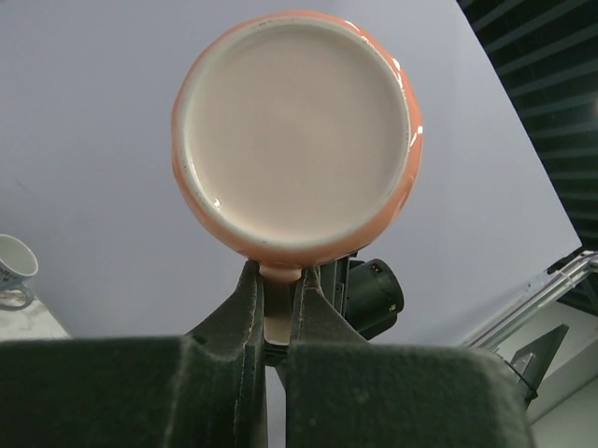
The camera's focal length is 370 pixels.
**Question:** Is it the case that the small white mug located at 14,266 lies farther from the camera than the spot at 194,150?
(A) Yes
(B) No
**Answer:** (A) Yes

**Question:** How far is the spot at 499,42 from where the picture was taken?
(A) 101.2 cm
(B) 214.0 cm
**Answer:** (B) 214.0 cm

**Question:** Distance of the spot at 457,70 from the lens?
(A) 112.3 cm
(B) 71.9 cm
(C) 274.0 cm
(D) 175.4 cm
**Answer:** (B) 71.9 cm

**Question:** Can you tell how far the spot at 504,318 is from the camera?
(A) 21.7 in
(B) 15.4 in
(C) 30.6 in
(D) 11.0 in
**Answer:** (C) 30.6 in

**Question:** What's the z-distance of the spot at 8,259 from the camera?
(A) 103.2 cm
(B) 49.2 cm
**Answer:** (B) 49.2 cm

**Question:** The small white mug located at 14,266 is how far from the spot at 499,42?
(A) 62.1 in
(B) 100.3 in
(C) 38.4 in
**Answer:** (B) 100.3 in

